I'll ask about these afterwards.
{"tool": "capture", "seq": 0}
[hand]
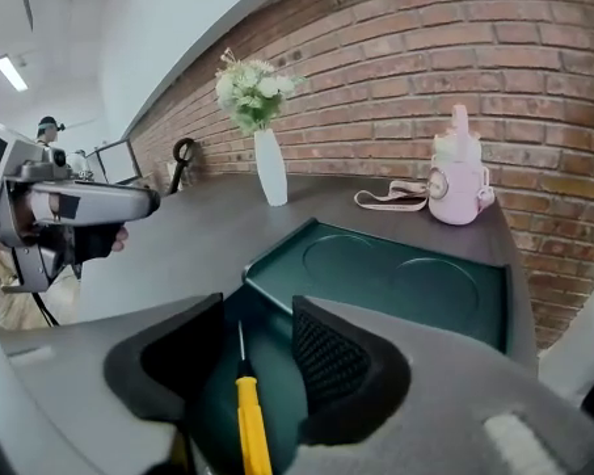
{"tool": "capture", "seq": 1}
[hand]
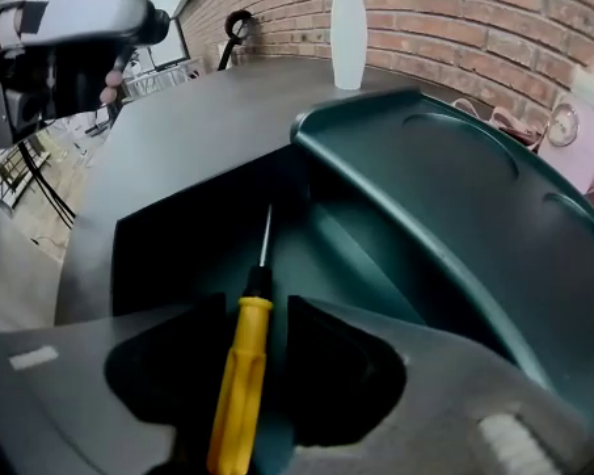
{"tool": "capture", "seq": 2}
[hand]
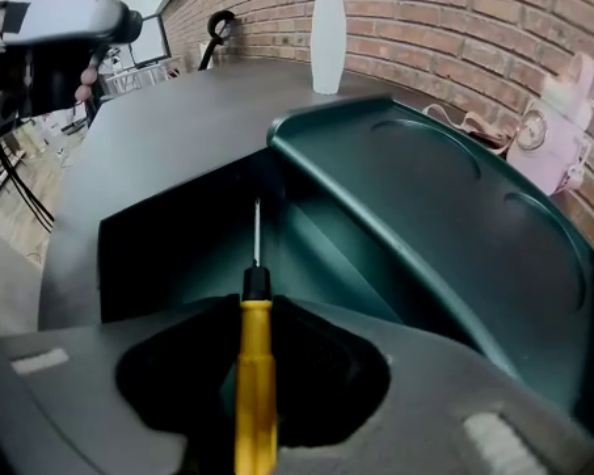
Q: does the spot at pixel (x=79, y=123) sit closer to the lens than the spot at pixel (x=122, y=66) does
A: nope
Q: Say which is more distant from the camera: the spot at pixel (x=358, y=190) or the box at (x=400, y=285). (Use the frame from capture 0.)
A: the spot at pixel (x=358, y=190)
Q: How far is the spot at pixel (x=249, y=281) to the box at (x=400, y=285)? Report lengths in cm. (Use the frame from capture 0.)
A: about 15.1 centimetres
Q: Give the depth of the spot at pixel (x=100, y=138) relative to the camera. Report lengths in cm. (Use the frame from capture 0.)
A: about 228.9 centimetres
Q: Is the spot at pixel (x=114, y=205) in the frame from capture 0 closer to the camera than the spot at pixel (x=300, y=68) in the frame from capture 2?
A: yep
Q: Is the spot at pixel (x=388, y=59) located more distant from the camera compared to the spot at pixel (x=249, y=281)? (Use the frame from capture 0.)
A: yep
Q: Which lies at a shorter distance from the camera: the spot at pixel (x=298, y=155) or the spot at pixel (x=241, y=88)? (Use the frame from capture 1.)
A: the spot at pixel (x=298, y=155)
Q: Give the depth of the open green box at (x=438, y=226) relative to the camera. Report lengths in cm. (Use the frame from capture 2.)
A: about 8.5 centimetres
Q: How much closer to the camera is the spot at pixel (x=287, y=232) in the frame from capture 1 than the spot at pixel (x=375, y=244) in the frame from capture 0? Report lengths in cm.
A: 8.1 centimetres
